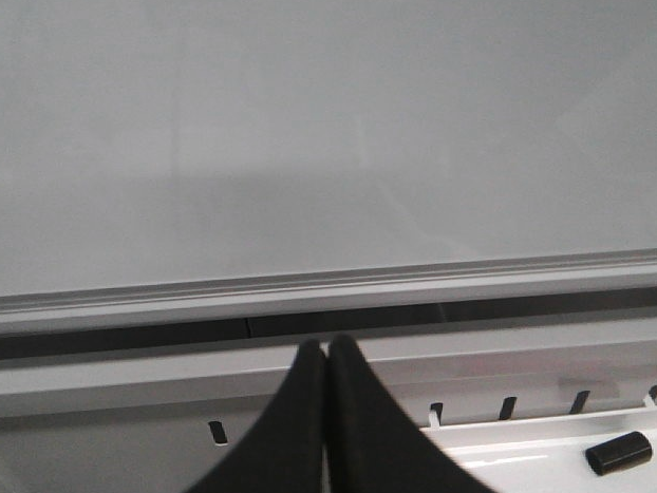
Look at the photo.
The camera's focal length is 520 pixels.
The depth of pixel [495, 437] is 11.7 inches.
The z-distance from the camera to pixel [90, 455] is 11.8 inches.
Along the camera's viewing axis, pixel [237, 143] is 8.6 inches out.
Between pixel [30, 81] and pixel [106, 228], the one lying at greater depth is pixel [106, 228].
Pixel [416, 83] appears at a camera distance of 8.7 inches.
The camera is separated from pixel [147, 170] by 8.6 inches.
